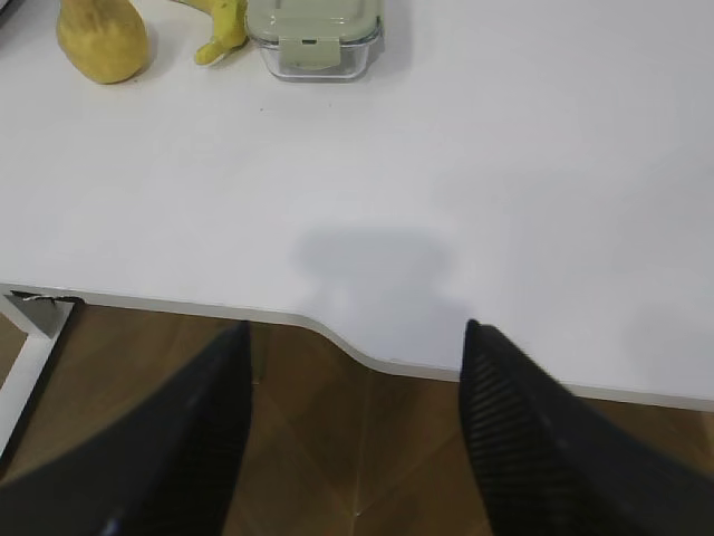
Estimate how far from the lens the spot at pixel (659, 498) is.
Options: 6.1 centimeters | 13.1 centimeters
6.1 centimeters
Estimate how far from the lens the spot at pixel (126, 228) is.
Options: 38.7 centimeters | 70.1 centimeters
38.7 centimeters
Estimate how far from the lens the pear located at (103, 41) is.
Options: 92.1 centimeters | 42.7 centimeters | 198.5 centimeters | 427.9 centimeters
42.7 centimeters
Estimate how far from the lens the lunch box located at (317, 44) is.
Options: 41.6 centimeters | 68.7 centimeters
41.6 centimeters
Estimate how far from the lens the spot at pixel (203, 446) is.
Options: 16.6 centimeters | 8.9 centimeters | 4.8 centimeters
8.9 centimeters
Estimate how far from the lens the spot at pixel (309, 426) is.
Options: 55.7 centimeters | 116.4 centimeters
116.4 centimeters
